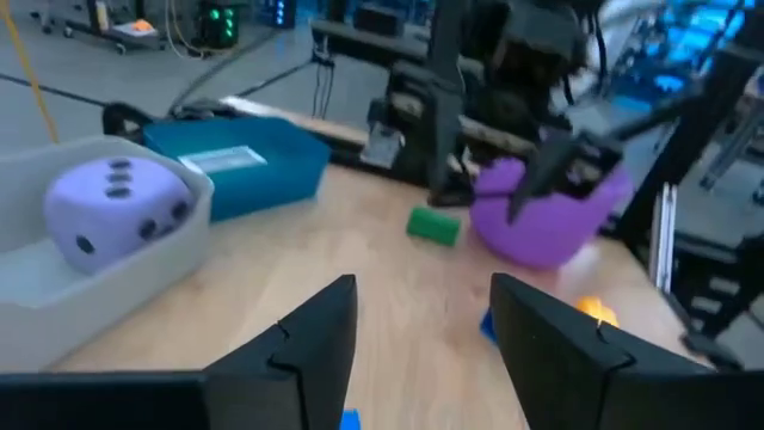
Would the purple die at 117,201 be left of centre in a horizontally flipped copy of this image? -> no
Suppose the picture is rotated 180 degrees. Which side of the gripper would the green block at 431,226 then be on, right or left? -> left
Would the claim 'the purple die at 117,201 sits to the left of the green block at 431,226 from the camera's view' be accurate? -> yes
